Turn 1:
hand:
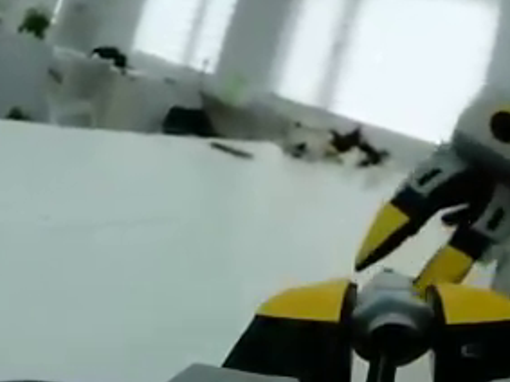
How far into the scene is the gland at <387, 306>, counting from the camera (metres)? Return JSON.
{"result_m": 0.09}
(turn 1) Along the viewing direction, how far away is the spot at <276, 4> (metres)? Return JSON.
{"result_m": 3.02}
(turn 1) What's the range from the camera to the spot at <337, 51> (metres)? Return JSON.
{"result_m": 2.72}
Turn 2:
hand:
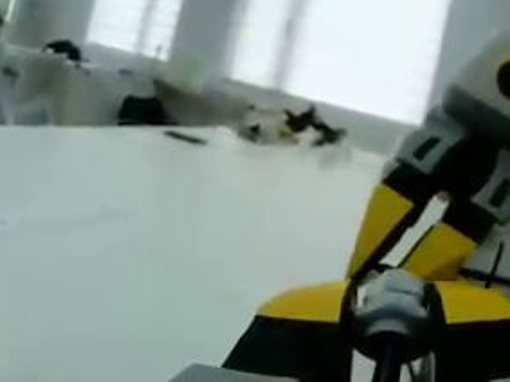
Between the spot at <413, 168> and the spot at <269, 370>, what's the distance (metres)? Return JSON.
{"result_m": 0.14}
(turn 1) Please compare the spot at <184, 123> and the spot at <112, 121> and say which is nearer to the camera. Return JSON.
{"result": "spot at <184, 123>"}
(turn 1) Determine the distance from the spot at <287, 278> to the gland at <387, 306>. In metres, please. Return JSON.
{"result_m": 0.55}
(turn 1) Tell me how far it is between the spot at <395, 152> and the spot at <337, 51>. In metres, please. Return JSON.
{"result_m": 0.90}
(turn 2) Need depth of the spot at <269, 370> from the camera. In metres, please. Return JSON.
{"result_m": 0.08}
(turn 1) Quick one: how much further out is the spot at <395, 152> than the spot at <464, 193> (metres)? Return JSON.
{"result_m": 2.28}
